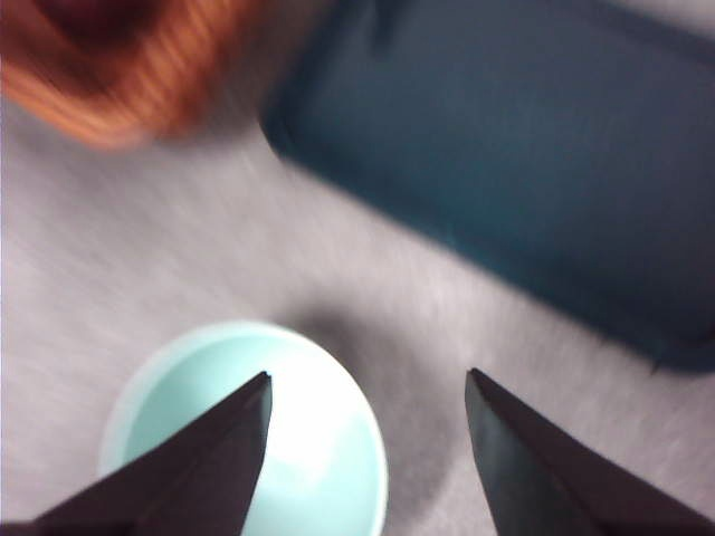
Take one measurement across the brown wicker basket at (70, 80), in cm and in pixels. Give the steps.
Real size ≈ 7.4 cm
Opposite edges: (134, 22), (134, 143)
Size in pixels = 143 - 22 = 121 px
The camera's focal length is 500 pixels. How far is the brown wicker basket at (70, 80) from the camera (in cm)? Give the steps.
Depth = focal length · real size / size in pixels = 500 · 7.4 / 121 = 30.6 cm
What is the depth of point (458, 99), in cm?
27.4
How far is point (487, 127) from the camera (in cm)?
26.8
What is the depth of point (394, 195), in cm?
27.0
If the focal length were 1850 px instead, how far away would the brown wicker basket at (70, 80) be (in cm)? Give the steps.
Depth = focal length · real size / size in pixels = 1850 · 7.4 / 121 = 113.1 cm
